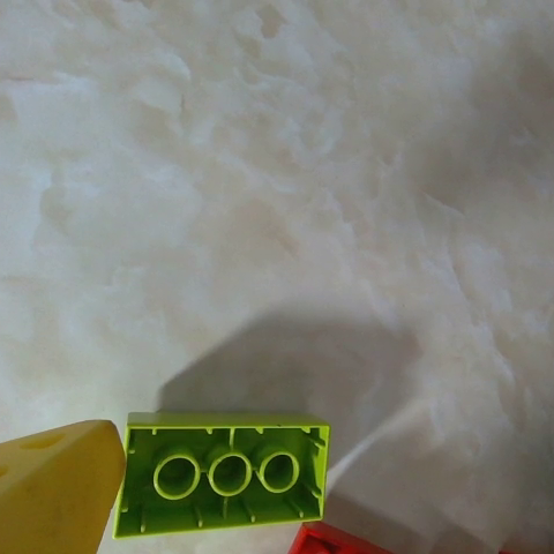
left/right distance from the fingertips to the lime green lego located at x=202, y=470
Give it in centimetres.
4.5 cm to the left or so.
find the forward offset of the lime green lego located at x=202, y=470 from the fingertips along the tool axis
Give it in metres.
Looks like 0.031 m.
